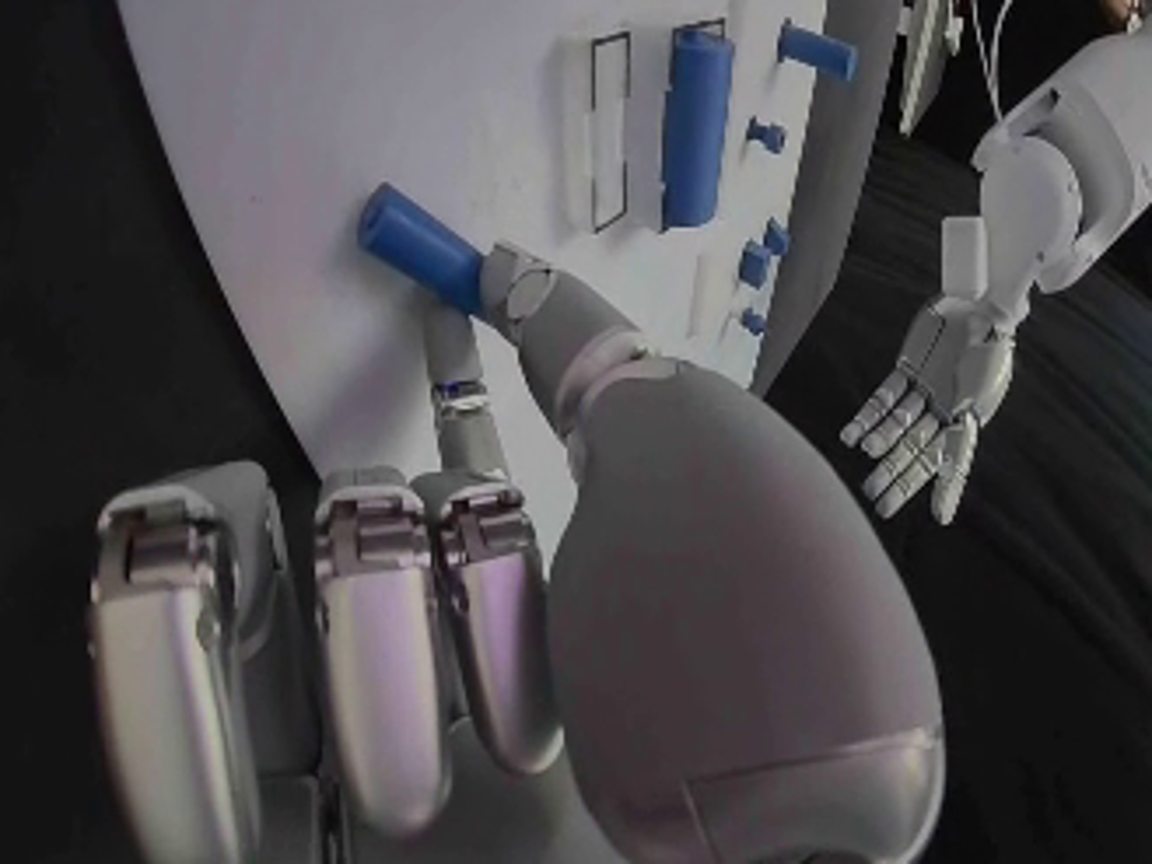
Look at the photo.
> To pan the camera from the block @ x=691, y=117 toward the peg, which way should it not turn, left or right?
Right
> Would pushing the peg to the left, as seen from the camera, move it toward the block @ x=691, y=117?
No
